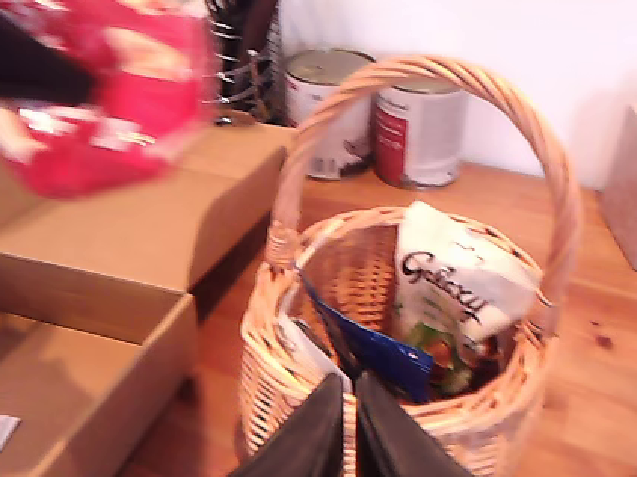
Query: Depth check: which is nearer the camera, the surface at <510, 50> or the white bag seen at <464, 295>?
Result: white bag seen at <464, 295>
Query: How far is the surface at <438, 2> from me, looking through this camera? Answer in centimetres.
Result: 74.7
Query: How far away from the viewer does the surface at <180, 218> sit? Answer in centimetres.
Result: 60.4
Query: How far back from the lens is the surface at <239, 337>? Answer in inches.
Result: 22.4
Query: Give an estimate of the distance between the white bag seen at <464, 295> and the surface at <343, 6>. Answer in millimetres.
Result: 478
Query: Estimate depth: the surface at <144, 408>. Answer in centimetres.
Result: 47.2
